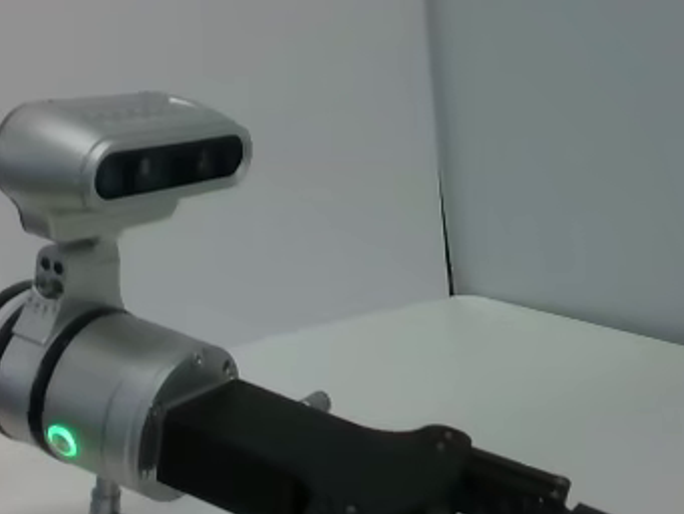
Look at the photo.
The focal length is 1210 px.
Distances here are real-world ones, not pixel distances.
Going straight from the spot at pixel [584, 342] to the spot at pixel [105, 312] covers 464 millimeters.
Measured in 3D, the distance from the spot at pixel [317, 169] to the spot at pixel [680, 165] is 302 millimeters.
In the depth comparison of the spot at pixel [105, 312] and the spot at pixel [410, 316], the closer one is the spot at pixel [105, 312].
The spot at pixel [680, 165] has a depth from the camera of 777 millimeters.
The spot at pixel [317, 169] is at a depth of 962 millimeters.
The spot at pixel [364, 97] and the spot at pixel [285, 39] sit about 82 millimeters from each other.
